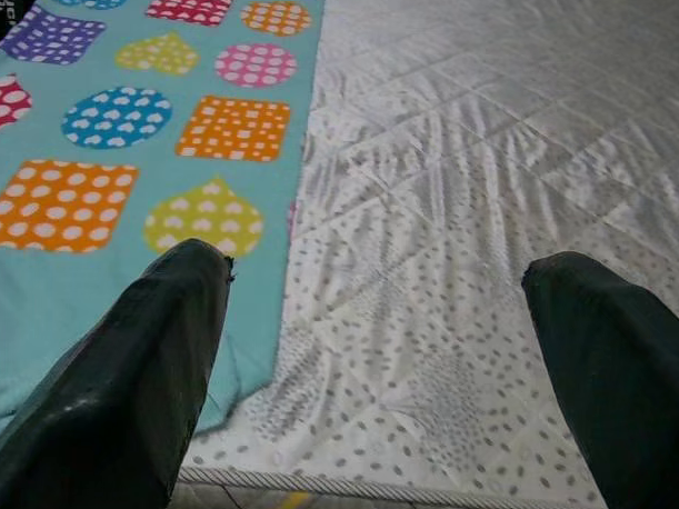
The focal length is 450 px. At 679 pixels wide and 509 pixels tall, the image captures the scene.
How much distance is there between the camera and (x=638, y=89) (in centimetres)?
79.9

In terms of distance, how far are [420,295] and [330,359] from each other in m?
0.119

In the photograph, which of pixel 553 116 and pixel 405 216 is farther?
pixel 553 116

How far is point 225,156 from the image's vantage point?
57.7 centimetres

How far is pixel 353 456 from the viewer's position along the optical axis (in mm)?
370

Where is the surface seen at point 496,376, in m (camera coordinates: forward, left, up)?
(0.423, -0.145, -0.113)

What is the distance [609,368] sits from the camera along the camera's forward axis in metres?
0.073

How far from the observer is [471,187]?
58.3 cm

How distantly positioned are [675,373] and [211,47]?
2.652 ft

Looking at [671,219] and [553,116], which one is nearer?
[671,219]

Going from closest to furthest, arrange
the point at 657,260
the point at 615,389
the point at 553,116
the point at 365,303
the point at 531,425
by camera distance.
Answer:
the point at 615,389 < the point at 531,425 < the point at 365,303 < the point at 657,260 < the point at 553,116

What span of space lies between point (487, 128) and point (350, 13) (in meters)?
0.393

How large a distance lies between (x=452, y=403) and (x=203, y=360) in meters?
0.359

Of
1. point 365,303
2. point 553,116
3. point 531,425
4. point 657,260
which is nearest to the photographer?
point 531,425

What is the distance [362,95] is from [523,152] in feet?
0.833

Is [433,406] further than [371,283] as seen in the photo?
No

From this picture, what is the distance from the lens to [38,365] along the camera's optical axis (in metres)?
0.386

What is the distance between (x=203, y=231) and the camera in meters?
0.494

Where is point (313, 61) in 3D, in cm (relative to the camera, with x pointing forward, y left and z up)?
(74.7, 4.2, 31.8)

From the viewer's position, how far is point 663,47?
92.3 cm

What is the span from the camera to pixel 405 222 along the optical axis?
535mm

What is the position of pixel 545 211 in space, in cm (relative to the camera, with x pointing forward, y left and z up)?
(56.8, -25.8, 5.3)

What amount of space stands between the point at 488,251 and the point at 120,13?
0.727 meters
